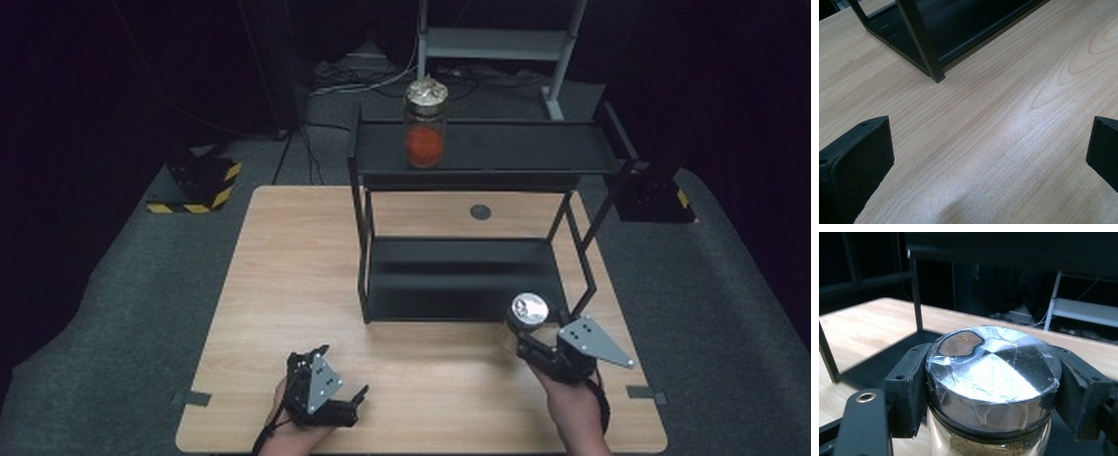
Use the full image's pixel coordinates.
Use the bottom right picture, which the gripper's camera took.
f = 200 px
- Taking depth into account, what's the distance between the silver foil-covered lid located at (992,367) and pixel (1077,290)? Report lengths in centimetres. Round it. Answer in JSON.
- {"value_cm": 174}
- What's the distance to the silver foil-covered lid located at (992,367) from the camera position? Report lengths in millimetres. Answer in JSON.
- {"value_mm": 79}
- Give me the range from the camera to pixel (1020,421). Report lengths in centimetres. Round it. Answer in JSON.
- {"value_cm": 7}
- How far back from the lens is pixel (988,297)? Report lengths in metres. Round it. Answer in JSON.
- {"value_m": 2.04}
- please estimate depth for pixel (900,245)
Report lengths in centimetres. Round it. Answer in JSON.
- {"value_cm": 141}
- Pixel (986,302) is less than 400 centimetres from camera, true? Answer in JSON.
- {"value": true}
